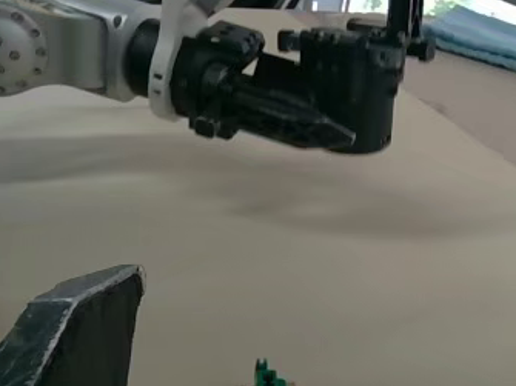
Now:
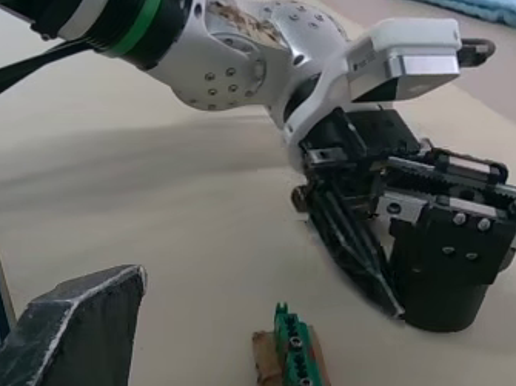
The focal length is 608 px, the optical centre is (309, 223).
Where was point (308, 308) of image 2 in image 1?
[293, 359]
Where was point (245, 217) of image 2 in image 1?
[241, 267]
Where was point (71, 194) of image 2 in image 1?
[73, 240]
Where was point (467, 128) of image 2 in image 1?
[480, 180]
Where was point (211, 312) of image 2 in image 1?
[194, 365]
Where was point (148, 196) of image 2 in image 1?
[148, 243]
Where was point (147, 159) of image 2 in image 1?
[152, 206]
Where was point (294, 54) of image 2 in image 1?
hidden
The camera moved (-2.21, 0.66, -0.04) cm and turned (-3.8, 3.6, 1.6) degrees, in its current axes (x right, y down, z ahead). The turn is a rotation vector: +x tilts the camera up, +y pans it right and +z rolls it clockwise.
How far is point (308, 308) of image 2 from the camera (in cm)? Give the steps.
Same point in image 1: (293, 359)
Lens distortion: small
Corrected for the turn = (293, 359) rotated by (3.8, -3.6, -1.6) degrees = (258, 319)
Disparity in x = 258 - 308 = -50 px
Pixels from centre = 258 - 309 = -51 px
Depth = (focal length × move right - pixels from centre × move ahead) / disparity = (608 × (-2.21) - (-51) × (-0.04)) / (-50) = (-1343.68 - 2.04) / (-50) = -1345.72 / (-50) = 26.9 cm
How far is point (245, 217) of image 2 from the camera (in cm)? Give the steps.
Same point in image 1: (241, 267)
Lens distortion: small
Corrected for the turn = (241, 267) rotated by (3.8, -3.6, -1.6) degrees = (203, 229)
Disparity in x = 203 - 245 = -42 px
Pixels from centre = 203 - 309 = -106 px
Depth = (focal length × move right - pixels from centre × move ahead) / disparity = (608 × (-2.21) - (-106) × (-0.04)) / (-42) = (-1343.68 - 4.24) / (-42) = -1347.92 / (-42) = 32.1 cm
